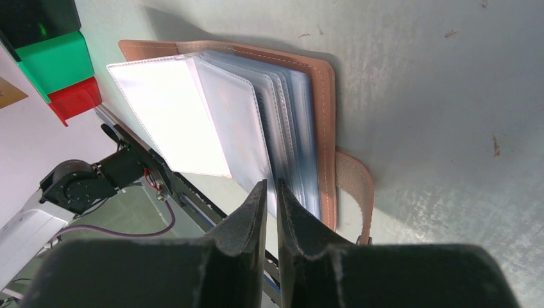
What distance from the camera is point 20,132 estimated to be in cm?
61.6

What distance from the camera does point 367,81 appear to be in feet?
0.31

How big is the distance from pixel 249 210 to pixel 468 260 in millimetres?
74

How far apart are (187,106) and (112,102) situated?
0.38 metres

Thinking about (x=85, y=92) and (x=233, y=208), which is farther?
(x=85, y=92)

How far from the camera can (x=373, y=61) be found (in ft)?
0.29

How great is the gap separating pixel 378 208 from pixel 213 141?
4.40 inches

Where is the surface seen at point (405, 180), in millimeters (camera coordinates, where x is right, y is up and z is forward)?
(50, -10, 105)

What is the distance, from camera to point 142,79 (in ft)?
0.54

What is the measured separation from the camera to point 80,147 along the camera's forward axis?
723mm

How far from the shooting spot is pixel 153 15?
18.1cm

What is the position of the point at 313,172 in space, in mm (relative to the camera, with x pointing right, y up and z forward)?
(19, -9, 133)

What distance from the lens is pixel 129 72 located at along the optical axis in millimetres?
164

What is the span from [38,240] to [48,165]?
357 millimetres

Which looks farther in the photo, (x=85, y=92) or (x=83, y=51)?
(x=85, y=92)

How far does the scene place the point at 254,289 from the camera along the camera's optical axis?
0.06 m

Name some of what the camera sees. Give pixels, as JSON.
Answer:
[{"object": "clear sleeve", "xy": [237, 122]}]

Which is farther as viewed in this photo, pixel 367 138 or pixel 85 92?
pixel 85 92
